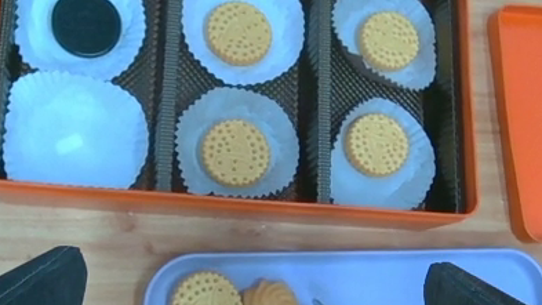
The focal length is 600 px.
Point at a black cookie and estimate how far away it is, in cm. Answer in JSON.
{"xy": [83, 21], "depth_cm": 40.2}
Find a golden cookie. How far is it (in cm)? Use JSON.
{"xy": [388, 35], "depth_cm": 45.6}
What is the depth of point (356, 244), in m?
0.44
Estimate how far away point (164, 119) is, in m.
0.37
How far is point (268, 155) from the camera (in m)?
0.41
